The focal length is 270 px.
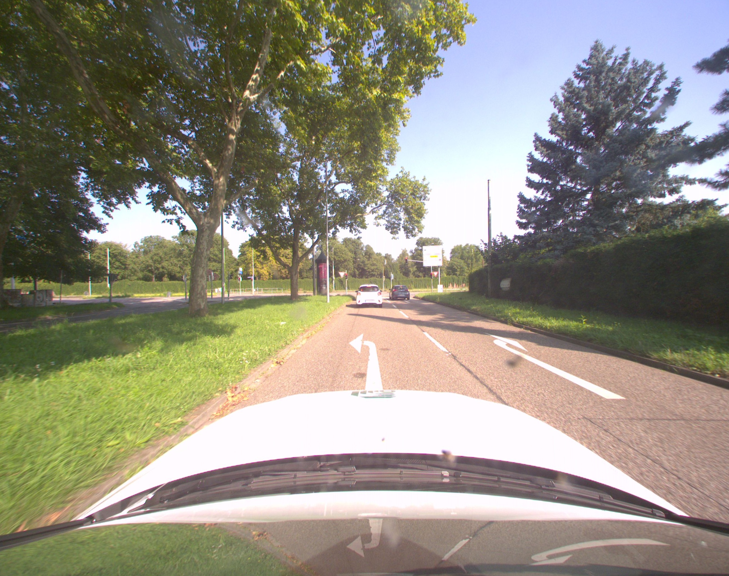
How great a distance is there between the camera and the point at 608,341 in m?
6.00

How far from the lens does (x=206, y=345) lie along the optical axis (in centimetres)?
573

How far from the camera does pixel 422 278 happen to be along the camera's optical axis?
71553 mm

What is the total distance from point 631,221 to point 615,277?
7.46m

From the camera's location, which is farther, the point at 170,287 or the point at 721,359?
the point at 170,287

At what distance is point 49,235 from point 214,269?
44.1 meters

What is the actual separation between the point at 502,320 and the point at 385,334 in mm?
5273

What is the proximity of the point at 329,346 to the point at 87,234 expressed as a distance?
32949 mm

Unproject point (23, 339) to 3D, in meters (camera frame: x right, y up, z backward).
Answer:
(-8.32, -1.25, -6.86)

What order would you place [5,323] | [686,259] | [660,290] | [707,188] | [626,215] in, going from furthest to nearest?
[5,323] > [626,215] > [707,188] > [660,290] > [686,259]

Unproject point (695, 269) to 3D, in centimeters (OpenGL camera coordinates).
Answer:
(881, 48, -708)

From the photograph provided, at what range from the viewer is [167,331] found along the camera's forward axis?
24.8ft

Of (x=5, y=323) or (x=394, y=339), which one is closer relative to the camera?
(x=394, y=339)

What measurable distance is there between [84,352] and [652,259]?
14.3 metres

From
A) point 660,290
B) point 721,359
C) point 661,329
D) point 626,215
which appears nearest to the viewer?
point 721,359

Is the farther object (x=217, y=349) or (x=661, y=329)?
(x=661, y=329)

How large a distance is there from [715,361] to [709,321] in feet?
14.9

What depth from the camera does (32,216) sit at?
23.6m

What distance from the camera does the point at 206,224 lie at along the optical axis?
11107 millimetres

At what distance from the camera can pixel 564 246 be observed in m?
13.8

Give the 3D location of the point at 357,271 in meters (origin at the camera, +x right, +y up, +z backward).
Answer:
(-1.78, 4.41, -75.04)

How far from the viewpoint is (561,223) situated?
50.9 ft

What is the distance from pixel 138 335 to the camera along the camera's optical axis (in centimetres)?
696
